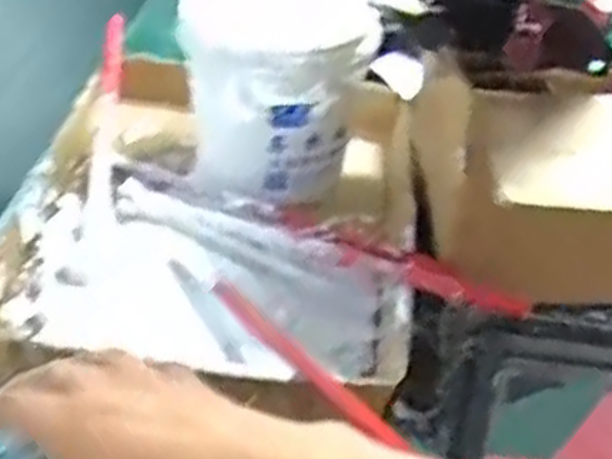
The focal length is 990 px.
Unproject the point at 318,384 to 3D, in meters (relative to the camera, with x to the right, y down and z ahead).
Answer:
(0.006, 0.074, 0.479)

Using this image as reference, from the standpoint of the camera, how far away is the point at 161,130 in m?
0.73

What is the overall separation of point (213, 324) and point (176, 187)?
0.392 ft

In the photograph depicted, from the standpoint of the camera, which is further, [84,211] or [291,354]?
[84,211]

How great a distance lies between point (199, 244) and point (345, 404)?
18.9 cm

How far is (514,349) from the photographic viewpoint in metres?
0.63

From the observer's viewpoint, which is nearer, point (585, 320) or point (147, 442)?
point (147, 442)

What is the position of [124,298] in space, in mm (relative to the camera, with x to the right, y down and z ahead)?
(-106, 41, 580)

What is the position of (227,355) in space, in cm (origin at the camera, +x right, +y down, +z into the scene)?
(-4.3, 7.0, 55.0)

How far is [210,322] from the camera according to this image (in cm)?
57.5

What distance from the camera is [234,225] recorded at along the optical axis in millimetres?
618

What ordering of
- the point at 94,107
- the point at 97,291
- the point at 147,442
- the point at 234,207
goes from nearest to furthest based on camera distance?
the point at 147,442, the point at 97,291, the point at 234,207, the point at 94,107

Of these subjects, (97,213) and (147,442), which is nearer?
(147,442)

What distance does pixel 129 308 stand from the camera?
57.3 centimetres

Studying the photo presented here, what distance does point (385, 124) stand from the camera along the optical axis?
0.74m

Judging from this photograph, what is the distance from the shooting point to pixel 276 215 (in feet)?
2.05

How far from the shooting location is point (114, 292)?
0.58m

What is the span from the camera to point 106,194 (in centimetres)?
64.7

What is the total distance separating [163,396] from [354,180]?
35.1cm

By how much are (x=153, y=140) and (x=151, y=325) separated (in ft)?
0.67

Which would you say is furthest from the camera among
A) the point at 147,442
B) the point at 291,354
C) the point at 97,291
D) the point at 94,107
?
the point at 94,107

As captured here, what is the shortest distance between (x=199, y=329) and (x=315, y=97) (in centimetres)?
16.4

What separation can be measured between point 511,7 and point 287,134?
0.20 metres
